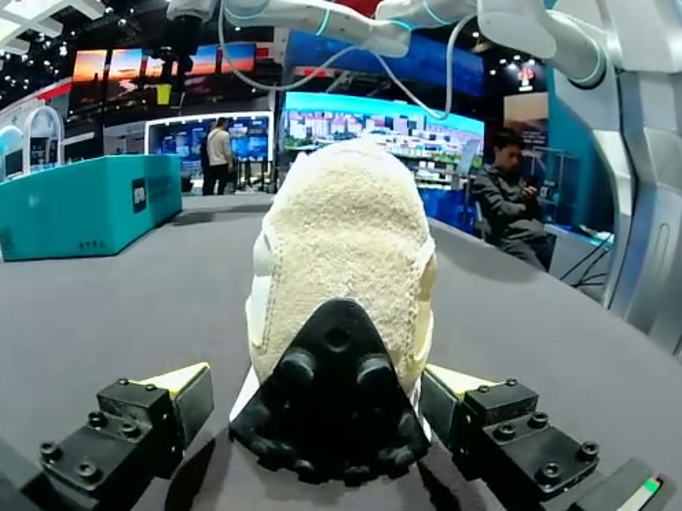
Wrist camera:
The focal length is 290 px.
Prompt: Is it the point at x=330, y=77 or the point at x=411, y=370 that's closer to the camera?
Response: The point at x=411, y=370

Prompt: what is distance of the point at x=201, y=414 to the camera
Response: 0.085 m

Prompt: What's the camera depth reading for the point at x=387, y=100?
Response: 2.341 m

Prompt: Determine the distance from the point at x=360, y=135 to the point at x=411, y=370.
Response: 2.570 m

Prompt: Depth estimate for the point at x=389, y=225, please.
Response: 0.076 m

